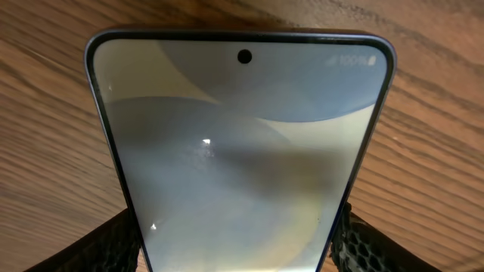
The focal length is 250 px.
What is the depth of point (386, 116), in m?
0.124
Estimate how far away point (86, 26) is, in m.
0.098
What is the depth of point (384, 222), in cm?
15.6
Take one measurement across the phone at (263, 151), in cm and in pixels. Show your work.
True span: about 7.4 cm
Endpoints: (110, 149), (364, 153)
Span in the image = sqrt((364 - 110)^2 + (153 - 149)^2) = 254 px
